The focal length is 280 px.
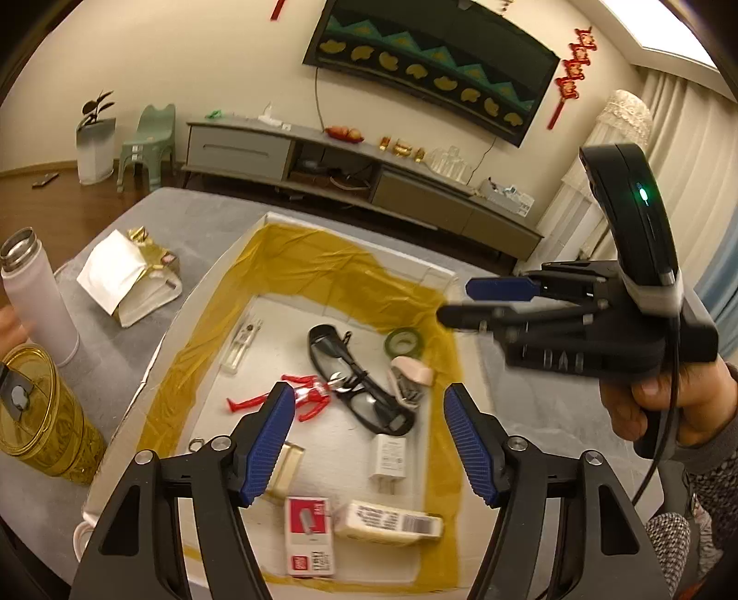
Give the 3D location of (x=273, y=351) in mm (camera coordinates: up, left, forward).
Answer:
(-42, 106, 299)

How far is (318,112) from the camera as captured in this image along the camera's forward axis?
1.370 metres

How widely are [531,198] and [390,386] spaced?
2.042 m

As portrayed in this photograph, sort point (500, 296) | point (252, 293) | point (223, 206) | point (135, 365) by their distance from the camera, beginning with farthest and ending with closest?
1. point (223, 206)
2. point (252, 293)
3. point (135, 365)
4. point (500, 296)

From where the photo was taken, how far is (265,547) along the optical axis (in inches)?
6.14

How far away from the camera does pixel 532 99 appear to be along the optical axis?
46.46 inches

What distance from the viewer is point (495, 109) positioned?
126.8 cm

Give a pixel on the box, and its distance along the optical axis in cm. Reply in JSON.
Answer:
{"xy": [338, 265], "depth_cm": 30.8}

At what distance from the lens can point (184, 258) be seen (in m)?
0.353

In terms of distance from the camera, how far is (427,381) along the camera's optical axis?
279 mm

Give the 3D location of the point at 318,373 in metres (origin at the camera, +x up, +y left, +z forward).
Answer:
(-0.065, 0.055, 0.299)

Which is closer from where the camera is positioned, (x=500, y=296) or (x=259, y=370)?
(x=500, y=296)

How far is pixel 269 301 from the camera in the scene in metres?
0.346

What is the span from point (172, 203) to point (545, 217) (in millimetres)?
2106

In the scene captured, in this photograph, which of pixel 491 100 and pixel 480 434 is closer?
pixel 480 434

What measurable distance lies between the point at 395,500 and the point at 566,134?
2.353 m

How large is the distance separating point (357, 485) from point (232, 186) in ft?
5.896

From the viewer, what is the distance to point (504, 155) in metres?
1.570
